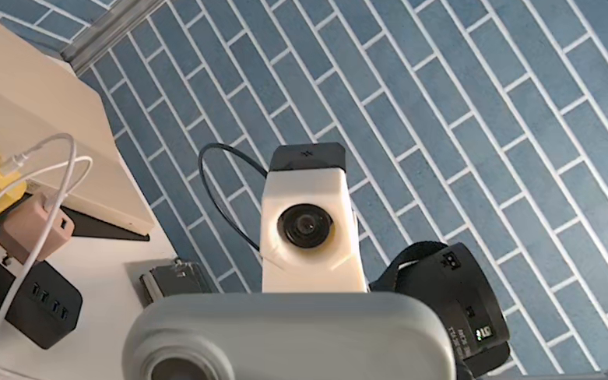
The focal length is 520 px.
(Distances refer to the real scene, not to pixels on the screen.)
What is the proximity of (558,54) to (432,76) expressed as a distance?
0.531ft

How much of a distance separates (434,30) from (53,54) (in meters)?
0.576

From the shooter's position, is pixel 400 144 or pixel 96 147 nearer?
pixel 96 147

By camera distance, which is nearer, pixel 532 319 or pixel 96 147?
pixel 96 147

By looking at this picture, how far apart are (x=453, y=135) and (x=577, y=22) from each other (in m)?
0.206

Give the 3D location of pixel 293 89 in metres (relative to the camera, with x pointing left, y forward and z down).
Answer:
(0.022, 0.796, -0.138)

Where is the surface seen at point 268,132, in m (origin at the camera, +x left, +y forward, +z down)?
(0.061, 0.801, -0.079)

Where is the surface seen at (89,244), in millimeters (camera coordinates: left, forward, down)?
(243, 561, 58)

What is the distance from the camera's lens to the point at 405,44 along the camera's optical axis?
775mm

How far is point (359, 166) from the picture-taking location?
2.577ft

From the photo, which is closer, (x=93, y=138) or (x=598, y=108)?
(x=93, y=138)

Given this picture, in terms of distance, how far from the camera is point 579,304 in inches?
29.50

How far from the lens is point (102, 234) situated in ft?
1.957

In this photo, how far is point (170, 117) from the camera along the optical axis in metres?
0.818

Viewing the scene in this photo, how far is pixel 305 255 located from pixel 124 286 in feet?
1.502

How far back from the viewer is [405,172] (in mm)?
777

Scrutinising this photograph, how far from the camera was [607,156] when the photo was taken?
74.2 cm

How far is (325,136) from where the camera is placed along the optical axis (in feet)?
2.595

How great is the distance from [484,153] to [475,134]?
1.08 inches

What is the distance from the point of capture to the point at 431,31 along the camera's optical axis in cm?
77.0

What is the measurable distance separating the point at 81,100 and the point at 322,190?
0.610 meters
